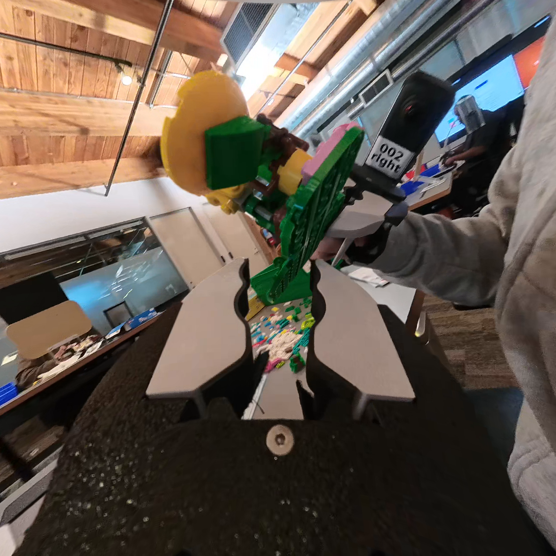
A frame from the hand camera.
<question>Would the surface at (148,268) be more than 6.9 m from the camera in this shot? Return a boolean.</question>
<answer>false</answer>
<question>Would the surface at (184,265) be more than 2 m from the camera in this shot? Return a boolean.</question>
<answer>true</answer>
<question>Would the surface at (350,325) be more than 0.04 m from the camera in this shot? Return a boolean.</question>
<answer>true</answer>
